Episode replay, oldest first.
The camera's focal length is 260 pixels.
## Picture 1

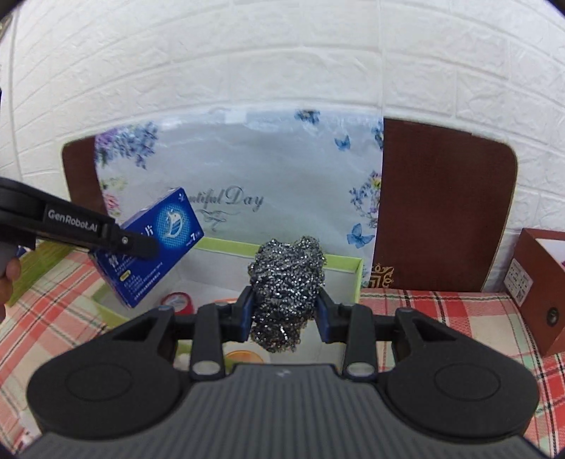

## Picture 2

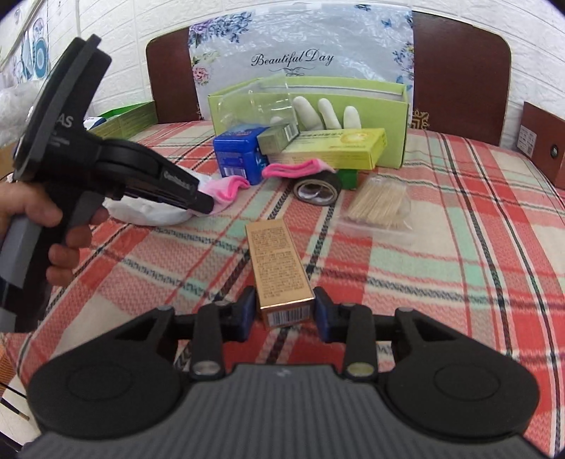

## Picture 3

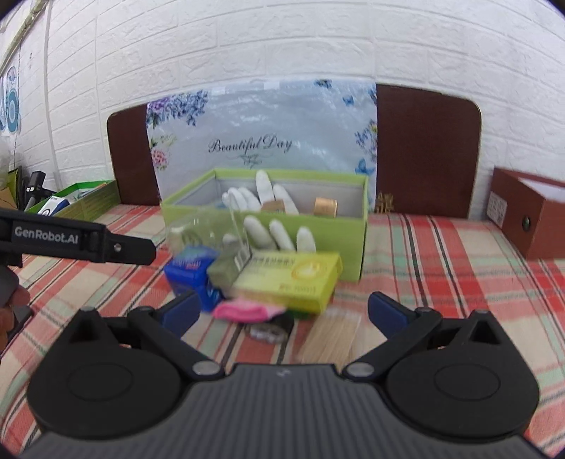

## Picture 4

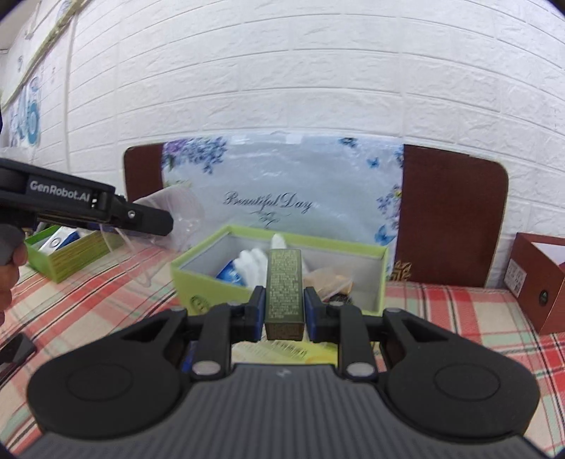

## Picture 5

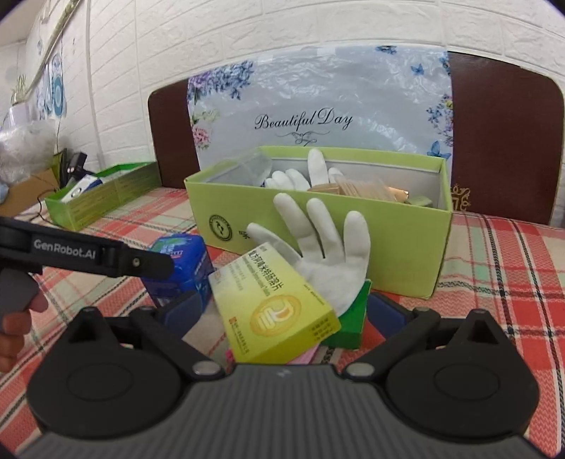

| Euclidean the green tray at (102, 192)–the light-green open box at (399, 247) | 56.6 cm |
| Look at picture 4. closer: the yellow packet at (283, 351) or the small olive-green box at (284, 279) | The small olive-green box |
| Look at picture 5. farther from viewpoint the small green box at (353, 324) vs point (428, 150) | Point (428, 150) |
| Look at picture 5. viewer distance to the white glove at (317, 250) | 22.4 cm |
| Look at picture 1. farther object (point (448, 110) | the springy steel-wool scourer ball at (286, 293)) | Point (448, 110) |
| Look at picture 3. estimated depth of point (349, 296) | 28.9 cm |
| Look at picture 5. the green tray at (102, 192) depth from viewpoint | 47.1 cm |
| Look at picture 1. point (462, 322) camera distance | 27.7 cm |
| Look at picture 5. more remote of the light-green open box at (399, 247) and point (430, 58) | Point (430, 58) |
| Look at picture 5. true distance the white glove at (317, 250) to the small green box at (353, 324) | 7.5 cm |
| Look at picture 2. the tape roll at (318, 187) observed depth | 24.8 cm |
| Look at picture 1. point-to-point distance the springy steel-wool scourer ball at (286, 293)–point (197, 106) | 31.9 cm |
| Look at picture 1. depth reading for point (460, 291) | 34.3 cm |
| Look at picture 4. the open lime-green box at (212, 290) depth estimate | 31.2 cm |
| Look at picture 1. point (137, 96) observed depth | 34.4 cm |
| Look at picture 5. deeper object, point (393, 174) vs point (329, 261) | Point (393, 174) |
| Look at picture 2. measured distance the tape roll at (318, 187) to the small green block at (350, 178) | 3.6 cm |
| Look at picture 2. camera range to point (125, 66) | 57.3 cm |
